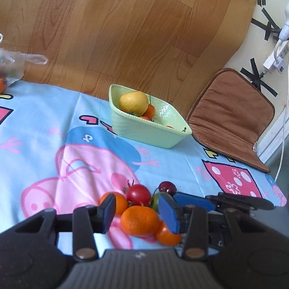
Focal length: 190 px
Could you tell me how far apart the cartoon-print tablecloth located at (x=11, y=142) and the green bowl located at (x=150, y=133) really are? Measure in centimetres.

23.8 centimeters

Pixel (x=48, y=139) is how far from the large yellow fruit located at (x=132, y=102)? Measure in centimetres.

19.8 centimeters

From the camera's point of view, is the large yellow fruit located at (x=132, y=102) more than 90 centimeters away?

no

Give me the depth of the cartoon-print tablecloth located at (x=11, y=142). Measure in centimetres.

21.3 centimeters

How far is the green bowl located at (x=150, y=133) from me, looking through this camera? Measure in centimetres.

34.4 centimeters

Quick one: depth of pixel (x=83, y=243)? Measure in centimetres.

6.3 centimeters

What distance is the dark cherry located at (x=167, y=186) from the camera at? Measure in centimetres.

25.9 centimeters

